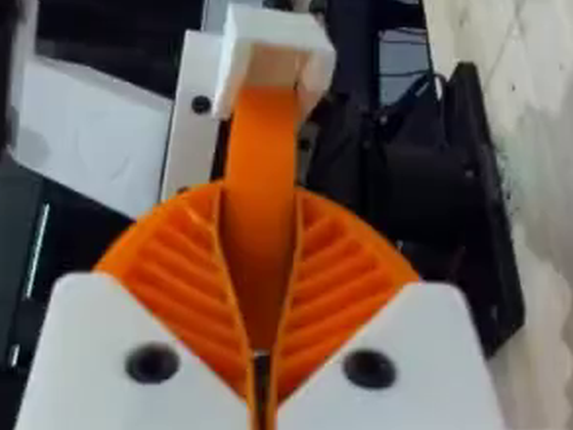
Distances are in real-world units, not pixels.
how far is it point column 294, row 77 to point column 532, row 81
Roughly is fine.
Best guess: 10 inches.

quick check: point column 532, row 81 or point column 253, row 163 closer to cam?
Point column 253, row 163, by the look of it.

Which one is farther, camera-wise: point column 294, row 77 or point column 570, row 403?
It's point column 570, row 403.

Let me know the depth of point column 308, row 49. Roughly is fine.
Looks like 7 inches.

